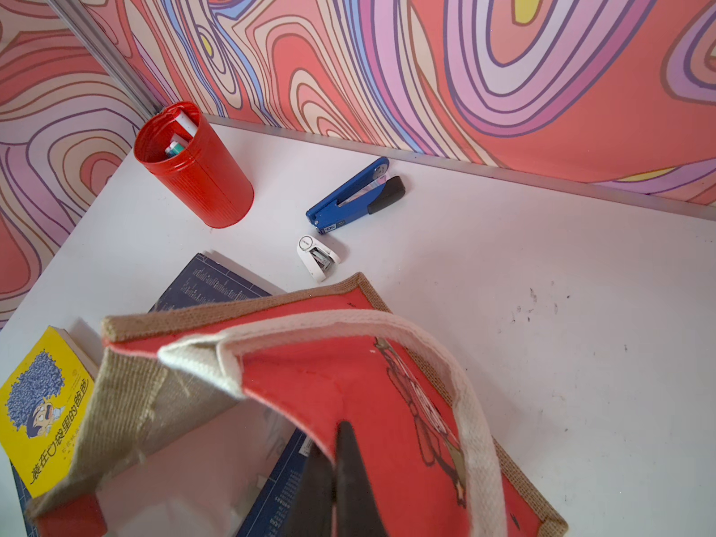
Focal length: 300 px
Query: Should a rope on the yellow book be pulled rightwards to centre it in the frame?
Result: Yes.
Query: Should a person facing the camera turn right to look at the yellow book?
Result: Yes.
